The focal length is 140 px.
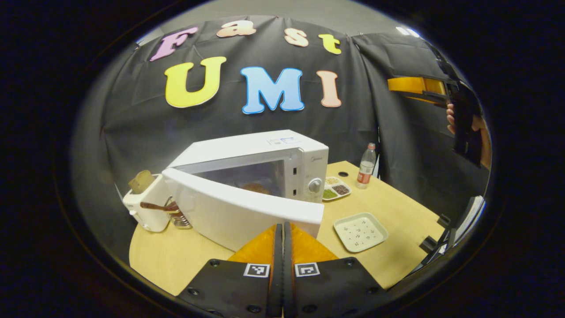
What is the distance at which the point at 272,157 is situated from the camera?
1.131 ft

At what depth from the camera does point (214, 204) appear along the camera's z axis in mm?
179

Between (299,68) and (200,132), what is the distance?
0.706 metres

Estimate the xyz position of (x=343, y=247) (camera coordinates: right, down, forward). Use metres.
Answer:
(0.172, 0.281, 0.304)

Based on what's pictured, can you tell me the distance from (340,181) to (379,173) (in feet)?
1.769

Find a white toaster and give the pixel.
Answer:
(154, 220)

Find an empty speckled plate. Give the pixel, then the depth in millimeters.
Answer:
(360, 231), 350 millimeters

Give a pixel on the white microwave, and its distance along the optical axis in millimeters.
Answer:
(283, 148), 354 millimeters

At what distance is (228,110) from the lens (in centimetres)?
61.5

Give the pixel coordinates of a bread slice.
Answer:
(141, 179)

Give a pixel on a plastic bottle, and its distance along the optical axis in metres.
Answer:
(366, 166), 0.533 metres

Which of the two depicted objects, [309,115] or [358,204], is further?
[309,115]

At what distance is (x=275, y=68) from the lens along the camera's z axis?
2.080 ft

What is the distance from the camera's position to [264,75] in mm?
624

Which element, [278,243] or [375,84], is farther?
[375,84]

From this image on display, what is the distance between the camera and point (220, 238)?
0.257 m

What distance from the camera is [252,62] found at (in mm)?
578

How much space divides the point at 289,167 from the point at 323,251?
0.302m

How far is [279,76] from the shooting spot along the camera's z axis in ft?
2.153

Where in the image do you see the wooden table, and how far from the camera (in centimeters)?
(397, 212), 38.7 centimeters

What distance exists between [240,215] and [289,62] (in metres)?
0.897

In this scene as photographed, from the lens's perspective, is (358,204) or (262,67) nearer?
(358,204)

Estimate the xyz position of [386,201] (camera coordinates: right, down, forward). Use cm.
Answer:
(44.8, 19.5, 46.8)
